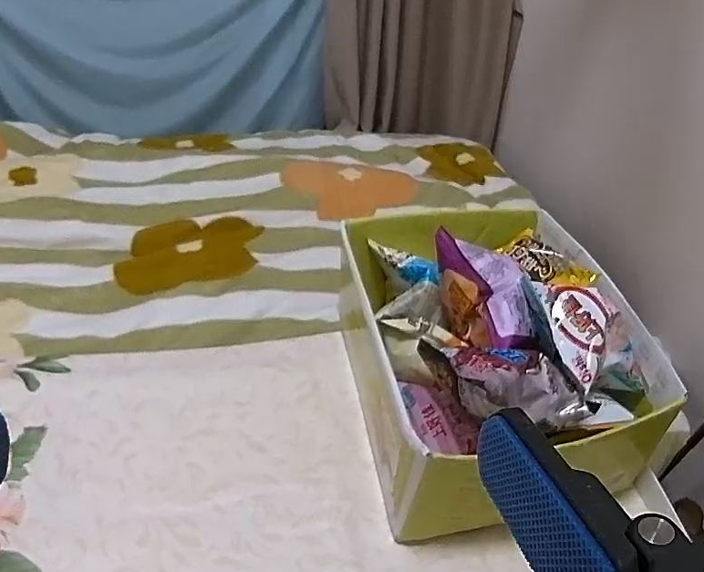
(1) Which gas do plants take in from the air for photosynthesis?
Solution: Carbon dioxide
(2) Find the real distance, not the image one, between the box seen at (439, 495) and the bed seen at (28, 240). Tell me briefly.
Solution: About 1.00 meters apart.
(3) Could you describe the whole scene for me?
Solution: A green and white box filled with colourful, shiny packets sits on a broad surface covered in patterned fabric. One part of the fabric has green and white stripes with large flowers, and another is cream. Blue and beige-brown fabric hangs at the back, and a blue textured gripper finger reaches in from the lower right.
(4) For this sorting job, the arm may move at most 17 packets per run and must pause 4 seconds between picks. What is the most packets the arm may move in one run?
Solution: 17 packets
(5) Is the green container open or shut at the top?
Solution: It is open at the top.
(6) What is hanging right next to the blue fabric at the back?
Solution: A beige-brown curtain
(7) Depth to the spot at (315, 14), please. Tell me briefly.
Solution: It's roughly 1.57 meters from the lens.
